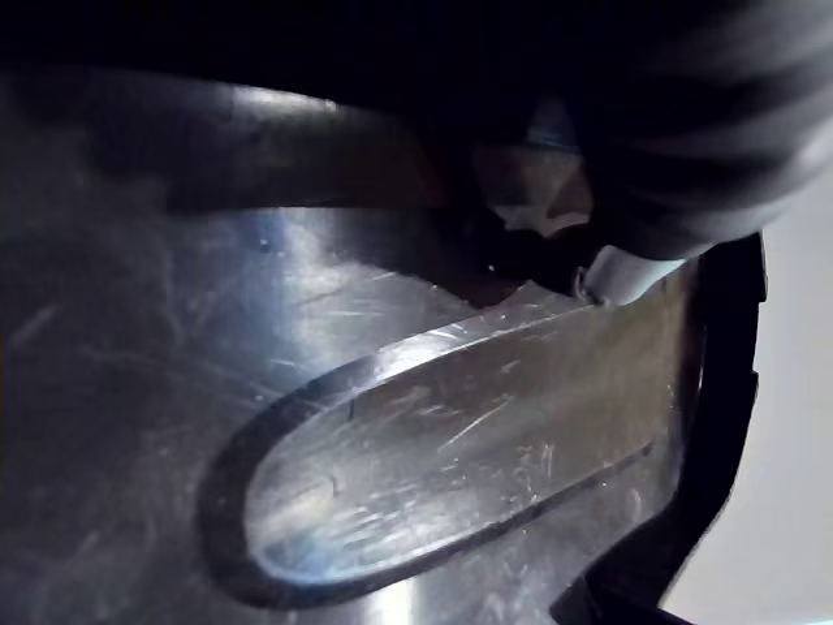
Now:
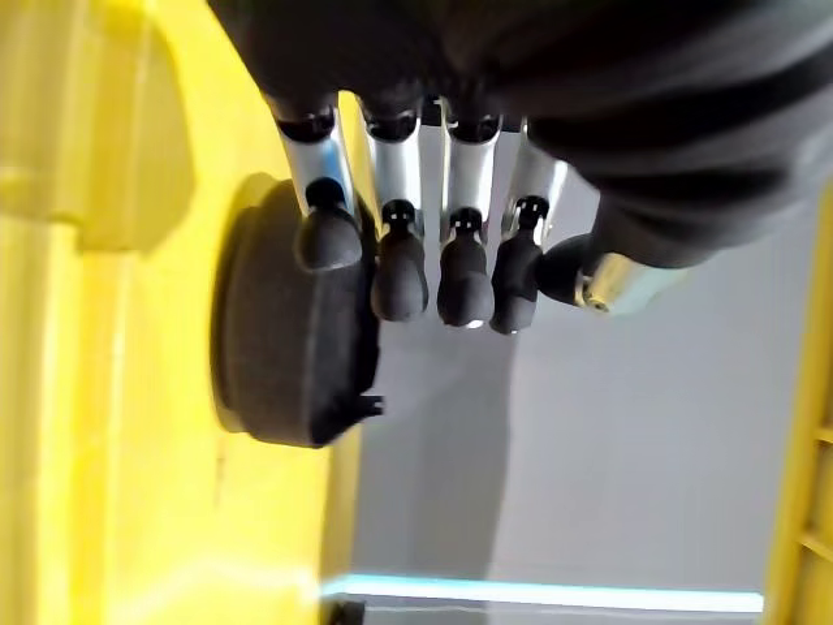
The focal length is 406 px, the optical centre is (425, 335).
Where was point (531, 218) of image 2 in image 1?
moved
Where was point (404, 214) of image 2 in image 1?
moved
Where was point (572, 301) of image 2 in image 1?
on the gripper
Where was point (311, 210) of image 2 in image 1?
moved
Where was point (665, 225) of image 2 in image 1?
on the gripper
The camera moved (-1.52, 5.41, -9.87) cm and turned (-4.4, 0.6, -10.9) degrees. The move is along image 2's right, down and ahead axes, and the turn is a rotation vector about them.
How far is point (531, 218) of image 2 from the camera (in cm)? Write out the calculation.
In image 1: it moved, so can't triangulate
Depth ≈ 12.0 cm
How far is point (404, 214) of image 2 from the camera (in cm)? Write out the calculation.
In image 1: it moved, so can't triangulate
Depth ≈ 12.3 cm
